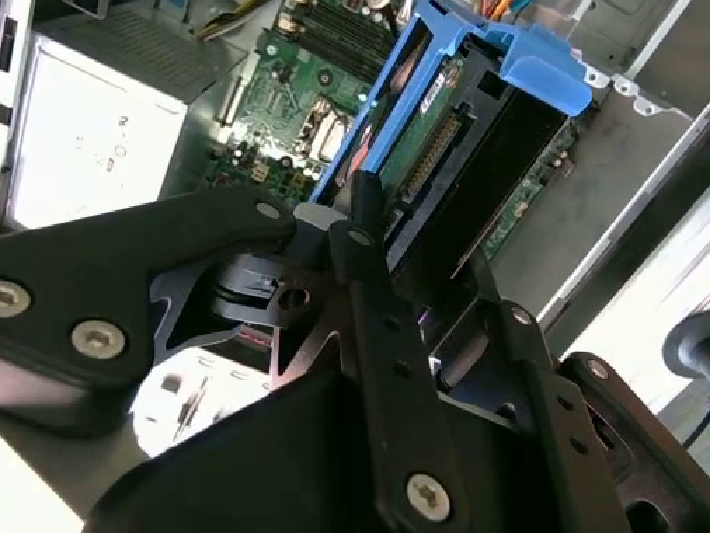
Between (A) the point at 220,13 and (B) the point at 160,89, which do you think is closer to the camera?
(B) the point at 160,89

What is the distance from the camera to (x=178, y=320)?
99 mm

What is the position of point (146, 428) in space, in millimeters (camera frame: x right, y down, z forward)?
(-234, 182, 626)

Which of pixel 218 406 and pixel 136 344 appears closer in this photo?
pixel 136 344

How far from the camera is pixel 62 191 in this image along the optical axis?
1.038 feet

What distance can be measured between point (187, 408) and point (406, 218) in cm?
53.3

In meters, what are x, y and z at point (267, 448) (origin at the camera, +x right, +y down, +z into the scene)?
(-0.011, 0.023, 0.069)

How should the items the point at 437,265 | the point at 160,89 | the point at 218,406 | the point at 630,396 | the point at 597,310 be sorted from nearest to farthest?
the point at 630,396 → the point at 437,265 → the point at 160,89 → the point at 597,310 → the point at 218,406

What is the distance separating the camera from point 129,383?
6.6 centimetres

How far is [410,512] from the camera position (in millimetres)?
61

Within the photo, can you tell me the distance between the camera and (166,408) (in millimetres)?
601

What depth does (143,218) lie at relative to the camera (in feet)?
0.297

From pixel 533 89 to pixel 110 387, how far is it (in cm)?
9.6

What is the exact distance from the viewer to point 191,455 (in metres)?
0.064

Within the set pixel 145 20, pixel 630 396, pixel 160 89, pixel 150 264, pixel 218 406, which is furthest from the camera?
pixel 218 406

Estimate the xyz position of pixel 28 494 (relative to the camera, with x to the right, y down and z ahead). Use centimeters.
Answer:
(-3.7, 2.6, 6.4)

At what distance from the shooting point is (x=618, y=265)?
0.308 m

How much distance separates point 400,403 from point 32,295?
4.9 centimetres

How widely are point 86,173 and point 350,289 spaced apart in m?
0.268

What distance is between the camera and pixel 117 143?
301 millimetres

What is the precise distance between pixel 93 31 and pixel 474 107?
0.270m

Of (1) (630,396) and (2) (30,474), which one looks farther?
(1) (630,396)
